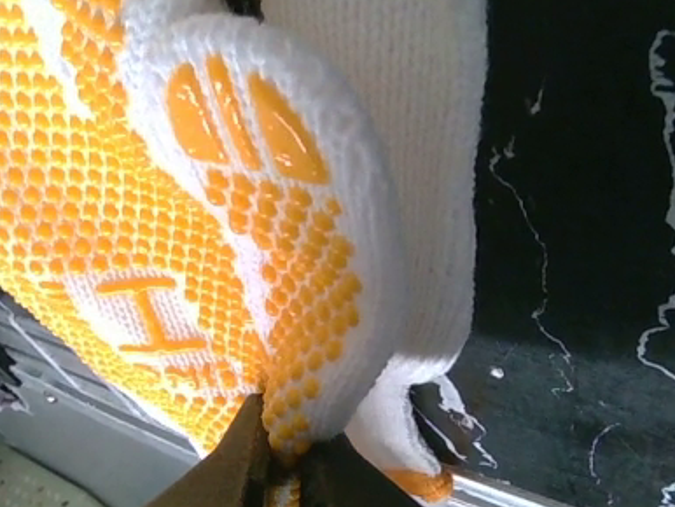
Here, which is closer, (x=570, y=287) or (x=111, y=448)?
(x=570, y=287)

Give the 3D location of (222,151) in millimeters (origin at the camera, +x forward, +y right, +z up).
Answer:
(87, -14, 13)

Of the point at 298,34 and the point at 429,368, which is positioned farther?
the point at 429,368

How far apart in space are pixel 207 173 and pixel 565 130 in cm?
4.7

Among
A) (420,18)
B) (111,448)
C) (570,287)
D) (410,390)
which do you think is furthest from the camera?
(111,448)

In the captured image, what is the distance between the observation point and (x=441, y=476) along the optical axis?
0.189 metres

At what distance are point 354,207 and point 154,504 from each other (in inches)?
1.75

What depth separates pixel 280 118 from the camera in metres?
0.080

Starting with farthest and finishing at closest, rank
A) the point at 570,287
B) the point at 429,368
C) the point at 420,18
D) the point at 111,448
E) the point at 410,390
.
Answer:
the point at 111,448, the point at 410,390, the point at 429,368, the point at 570,287, the point at 420,18

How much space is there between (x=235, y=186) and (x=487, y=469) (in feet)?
0.402

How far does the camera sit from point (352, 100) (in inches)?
3.09

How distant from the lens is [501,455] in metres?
0.168

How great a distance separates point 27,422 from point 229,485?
558 millimetres

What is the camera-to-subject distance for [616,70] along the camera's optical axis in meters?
0.083

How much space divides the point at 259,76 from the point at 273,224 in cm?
2.1

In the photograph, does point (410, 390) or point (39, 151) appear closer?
point (39, 151)

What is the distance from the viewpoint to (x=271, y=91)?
7.8cm

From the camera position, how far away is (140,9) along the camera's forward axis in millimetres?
88

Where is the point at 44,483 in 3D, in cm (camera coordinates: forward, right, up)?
(74.1, -33.3, -26.1)

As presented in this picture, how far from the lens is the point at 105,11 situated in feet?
0.304

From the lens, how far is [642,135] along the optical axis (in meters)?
0.087

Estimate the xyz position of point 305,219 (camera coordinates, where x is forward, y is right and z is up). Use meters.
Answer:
(0.088, -0.004, 0.004)

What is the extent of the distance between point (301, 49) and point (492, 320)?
0.236ft
